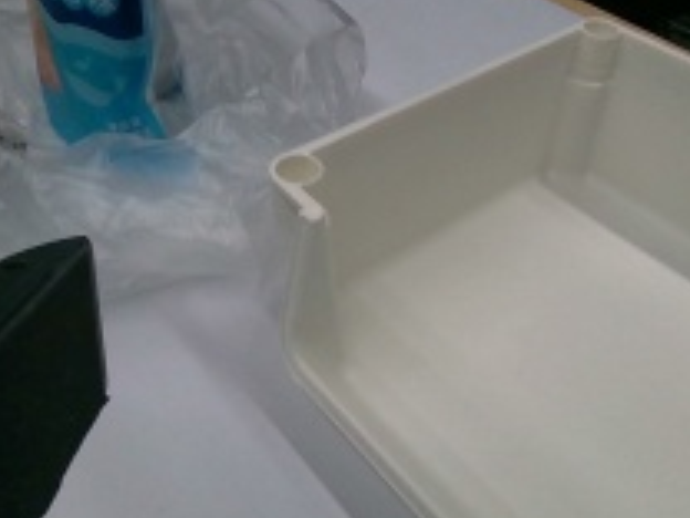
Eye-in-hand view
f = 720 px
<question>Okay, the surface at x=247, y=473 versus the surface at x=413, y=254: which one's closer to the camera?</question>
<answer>the surface at x=247, y=473</answer>
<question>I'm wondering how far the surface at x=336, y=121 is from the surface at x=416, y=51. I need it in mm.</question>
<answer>170 mm</answer>
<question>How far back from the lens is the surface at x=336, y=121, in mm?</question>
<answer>323 mm</answer>
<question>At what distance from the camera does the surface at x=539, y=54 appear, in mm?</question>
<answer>316 mm</answer>
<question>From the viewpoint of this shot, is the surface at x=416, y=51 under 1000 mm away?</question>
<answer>yes</answer>
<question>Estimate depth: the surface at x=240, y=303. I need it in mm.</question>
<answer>314 mm</answer>
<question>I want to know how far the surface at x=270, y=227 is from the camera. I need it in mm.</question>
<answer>280 mm</answer>
